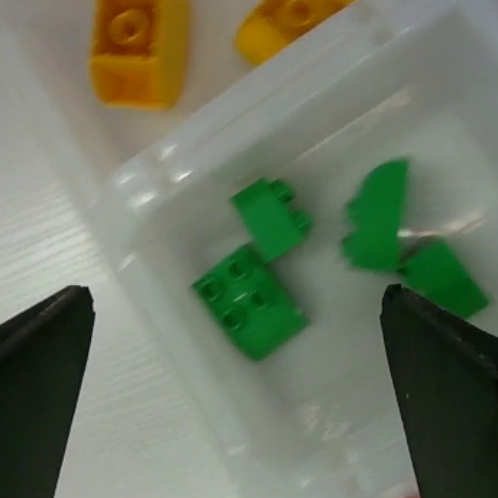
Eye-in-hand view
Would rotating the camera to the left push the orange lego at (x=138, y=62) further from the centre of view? no
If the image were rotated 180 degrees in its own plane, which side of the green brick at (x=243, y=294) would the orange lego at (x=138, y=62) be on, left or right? right
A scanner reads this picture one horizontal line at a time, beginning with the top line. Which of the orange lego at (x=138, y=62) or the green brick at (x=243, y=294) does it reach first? the orange lego
